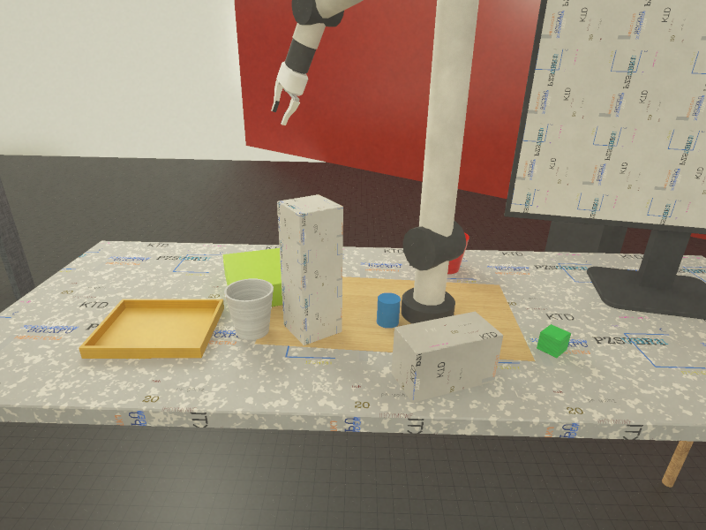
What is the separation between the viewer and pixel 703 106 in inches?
28.50

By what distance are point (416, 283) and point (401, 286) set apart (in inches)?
5.29

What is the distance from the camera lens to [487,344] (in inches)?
23.06

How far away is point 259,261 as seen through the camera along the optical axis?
33.99 inches

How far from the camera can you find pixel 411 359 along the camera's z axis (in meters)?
0.563

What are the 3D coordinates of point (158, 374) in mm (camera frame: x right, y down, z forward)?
(-272, 153, 623)

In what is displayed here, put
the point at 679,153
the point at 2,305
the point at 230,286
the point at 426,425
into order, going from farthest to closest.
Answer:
the point at 2,305 → the point at 679,153 → the point at 230,286 → the point at 426,425

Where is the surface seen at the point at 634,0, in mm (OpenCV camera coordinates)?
(433, -407, 689)

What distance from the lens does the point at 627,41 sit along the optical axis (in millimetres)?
712

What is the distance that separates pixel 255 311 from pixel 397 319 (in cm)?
23.2

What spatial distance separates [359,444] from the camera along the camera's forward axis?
55.81 inches

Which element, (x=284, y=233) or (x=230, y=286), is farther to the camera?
(x=230, y=286)

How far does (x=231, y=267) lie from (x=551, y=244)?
199.7 centimetres

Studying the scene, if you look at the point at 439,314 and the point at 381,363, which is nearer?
the point at 381,363

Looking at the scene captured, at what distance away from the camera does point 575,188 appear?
2.687ft

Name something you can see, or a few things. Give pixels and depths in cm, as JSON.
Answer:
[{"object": "cube", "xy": [553, 341], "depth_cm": 67.0}, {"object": "cylinder", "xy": [388, 310], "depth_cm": 72.5}, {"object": "cup", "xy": [250, 312], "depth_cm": 67.1}, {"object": "box", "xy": [311, 266], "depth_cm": 64.3}]

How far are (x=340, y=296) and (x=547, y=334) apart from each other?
0.320m

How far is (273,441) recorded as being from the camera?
1.424m
